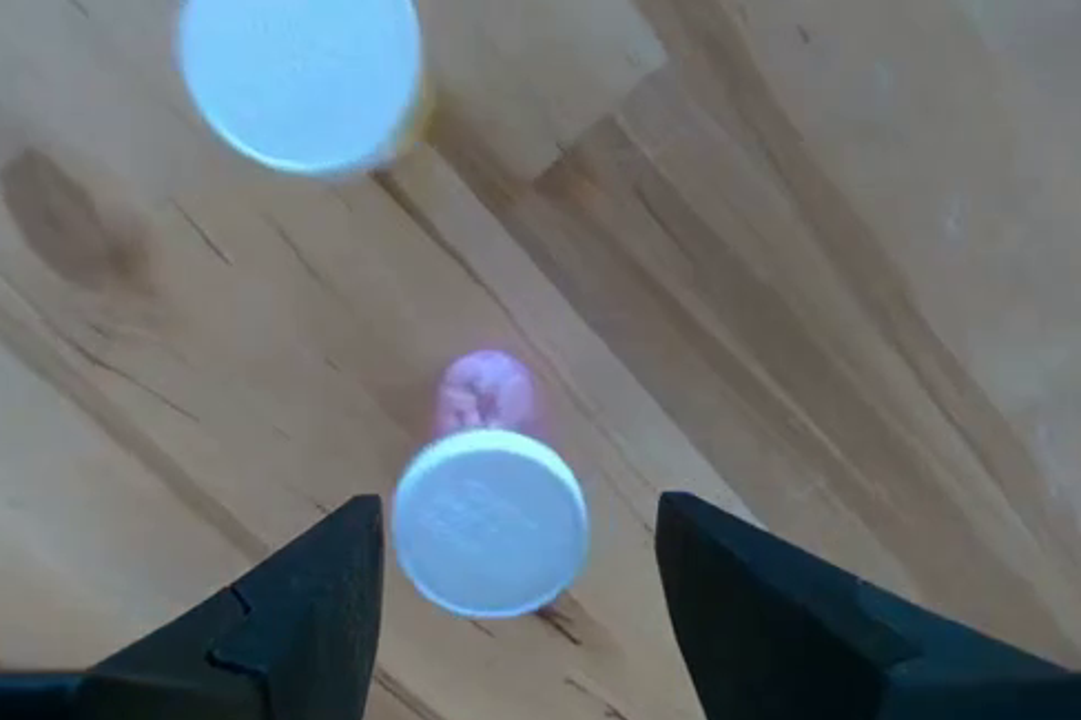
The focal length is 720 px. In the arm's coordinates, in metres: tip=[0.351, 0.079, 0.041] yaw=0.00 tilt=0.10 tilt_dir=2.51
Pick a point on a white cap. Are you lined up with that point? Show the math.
White cap: at (490, 508)
Where the gripper would land: (536, 522)
Offset right in the image ≈ -0.006 m
Offset up in the image ≈ 0.008 m
Image right, in the arm's axes = (cos(yaw), sin(yaw)) = (cos(0.00), sin(0.00)) = (1.000, 0.000)
Image up, in the arm's axes = (-sin(yaw), cos(yaw)) = (0.000, 1.000)
Move = offset right × image right + offset up × image up = -0.006 × (1.000, 0.000) + 0.008 × (0.000, 1.000) = (-0.006, 0.008) m
Target = tip + move = (0.351, 0.079) + (-0.006, 0.008) = (0.345, 0.087) m
Length of the move = √((-0.006)² + 0.008²) = 0.010 m
Lined up (within 0.02 m)? 0.010 < 0.02, so yes
